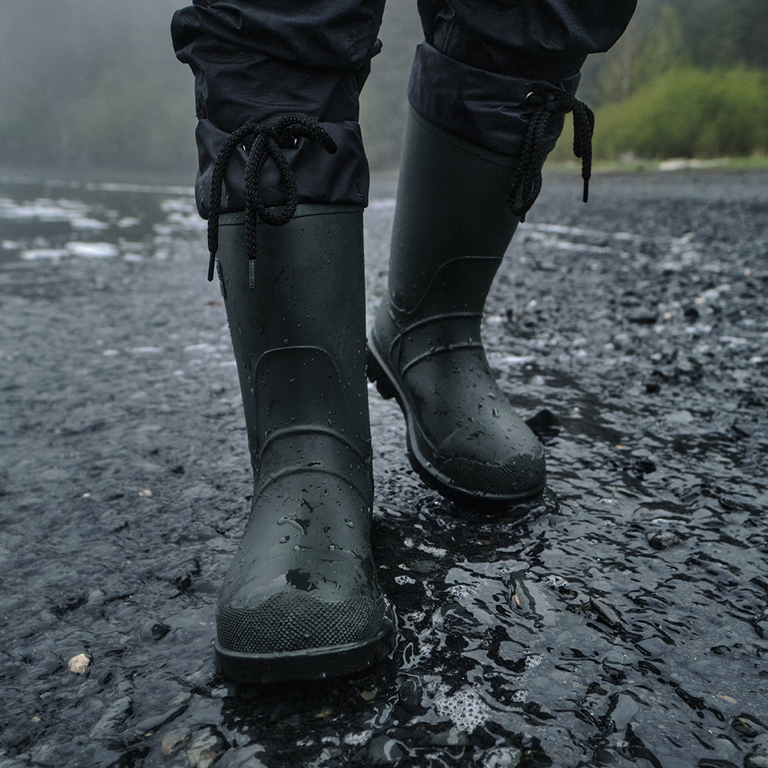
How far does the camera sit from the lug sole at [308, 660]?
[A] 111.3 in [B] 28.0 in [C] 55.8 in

[B]

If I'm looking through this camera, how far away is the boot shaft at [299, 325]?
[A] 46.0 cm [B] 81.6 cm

[B]

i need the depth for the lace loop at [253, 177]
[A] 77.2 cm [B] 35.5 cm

[A]

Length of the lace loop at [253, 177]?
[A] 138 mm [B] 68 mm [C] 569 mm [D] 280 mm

[A]

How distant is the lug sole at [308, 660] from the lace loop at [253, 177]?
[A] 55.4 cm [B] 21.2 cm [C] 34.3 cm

[C]

